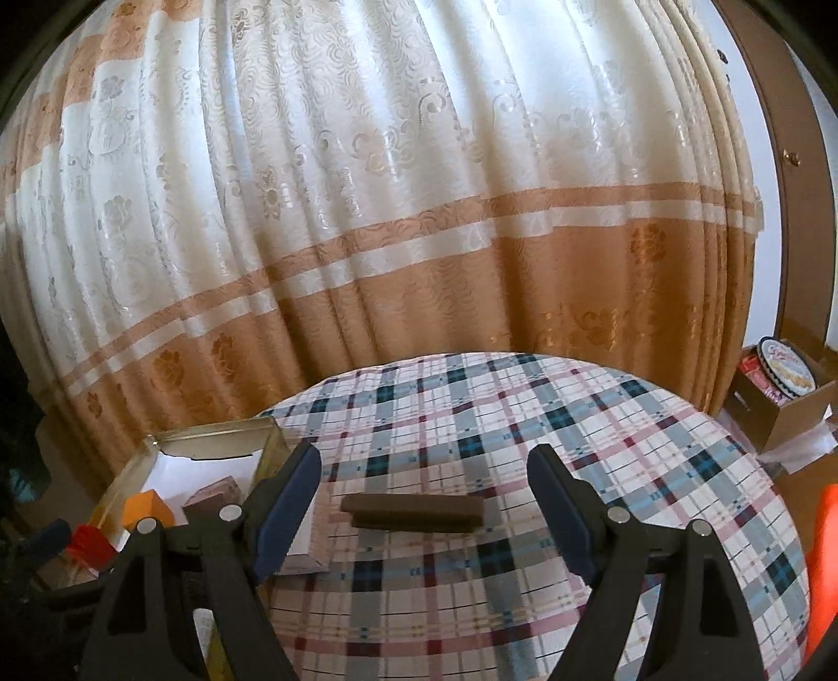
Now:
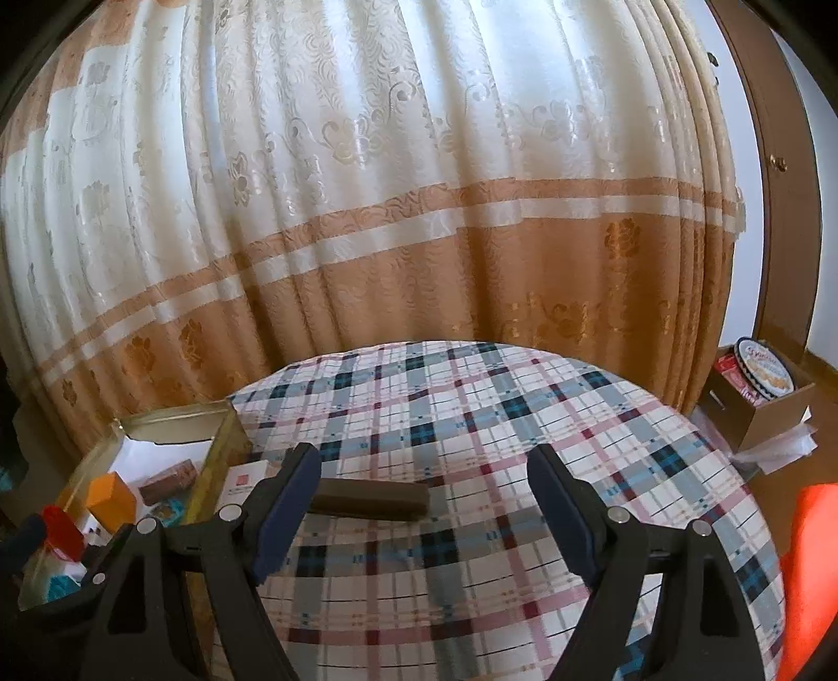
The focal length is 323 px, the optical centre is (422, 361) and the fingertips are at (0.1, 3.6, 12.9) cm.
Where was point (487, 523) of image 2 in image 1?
[541, 531]
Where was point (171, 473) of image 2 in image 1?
[216, 491]
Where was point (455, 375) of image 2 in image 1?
[498, 387]
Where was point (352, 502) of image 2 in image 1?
[403, 515]
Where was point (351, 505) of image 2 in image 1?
[403, 518]
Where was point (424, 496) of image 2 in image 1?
[478, 508]
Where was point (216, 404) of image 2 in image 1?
[257, 420]
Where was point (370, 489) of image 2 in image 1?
[421, 502]
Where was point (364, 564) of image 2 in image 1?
[422, 576]
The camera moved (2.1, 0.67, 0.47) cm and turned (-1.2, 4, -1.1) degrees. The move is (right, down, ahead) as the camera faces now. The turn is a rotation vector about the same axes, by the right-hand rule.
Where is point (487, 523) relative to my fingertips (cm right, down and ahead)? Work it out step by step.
In image 1: (541, 531)
Lens distortion: too large to triangulate
Depth by eye ≈ 17.8 cm
Right of the camera ≈ 4.0 cm
Down from the camera ≈ 10.0 cm
Offset = (right, down, depth) - fingertips = (4.0, 10.0, 17.8) - (0.1, 3.6, 12.9) = (3.9, 6.4, 4.9) cm
Between the fingers? no
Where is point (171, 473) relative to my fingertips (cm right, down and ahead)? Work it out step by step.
In image 1: (216, 491)
Lens distortion: too large to triangulate
Depth by eye ≈ 17.8 cm
Right of the camera ≈ -19.1 cm
Down from the camera ≈ 8.5 cm
Offset = (right, down, depth) - fingertips = (-19.1, 8.5, 17.8) - (0.1, 3.6, 12.9) = (-19.2, 4.9, 4.9) cm
Between the fingers? no
